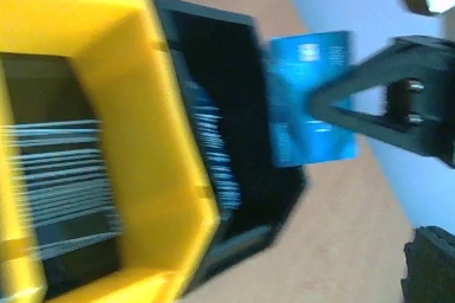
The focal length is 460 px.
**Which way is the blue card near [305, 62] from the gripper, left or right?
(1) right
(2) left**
(1)

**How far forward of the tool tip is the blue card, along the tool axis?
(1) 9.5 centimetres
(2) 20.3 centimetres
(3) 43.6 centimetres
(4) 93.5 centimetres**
(2)

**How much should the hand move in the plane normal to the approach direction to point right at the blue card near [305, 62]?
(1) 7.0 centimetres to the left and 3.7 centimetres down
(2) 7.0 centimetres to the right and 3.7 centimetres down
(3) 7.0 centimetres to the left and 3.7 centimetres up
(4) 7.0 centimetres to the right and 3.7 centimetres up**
(2)

